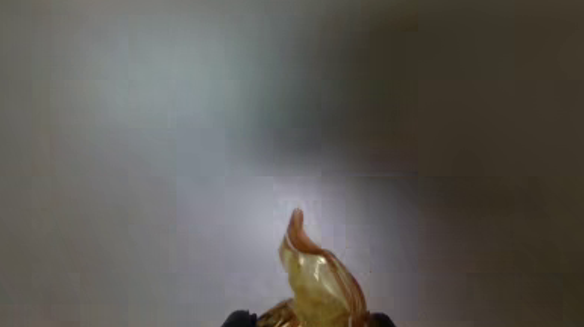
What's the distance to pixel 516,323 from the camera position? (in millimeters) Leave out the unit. 220
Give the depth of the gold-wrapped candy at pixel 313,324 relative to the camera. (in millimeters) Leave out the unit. 86
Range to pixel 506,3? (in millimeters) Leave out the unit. 193
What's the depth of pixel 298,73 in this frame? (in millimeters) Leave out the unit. 203
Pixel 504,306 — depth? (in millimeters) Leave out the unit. 219
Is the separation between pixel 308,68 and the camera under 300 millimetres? Yes.
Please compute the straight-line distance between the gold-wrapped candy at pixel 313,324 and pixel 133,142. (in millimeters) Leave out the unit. 149
